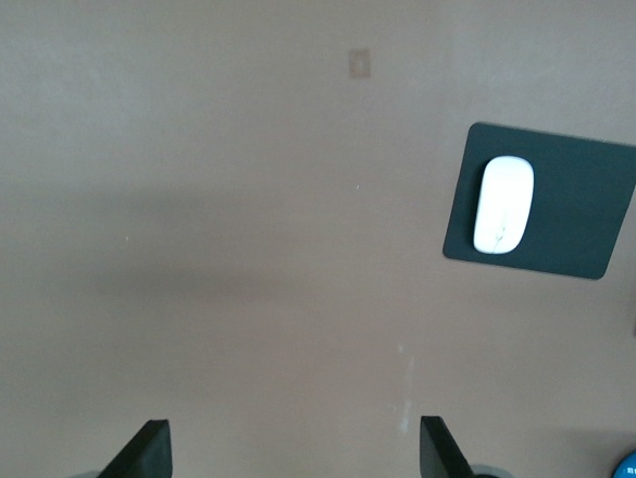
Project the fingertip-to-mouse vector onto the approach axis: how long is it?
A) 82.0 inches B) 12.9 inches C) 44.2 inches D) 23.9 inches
B
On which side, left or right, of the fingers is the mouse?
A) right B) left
A
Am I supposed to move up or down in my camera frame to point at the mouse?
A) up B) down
A
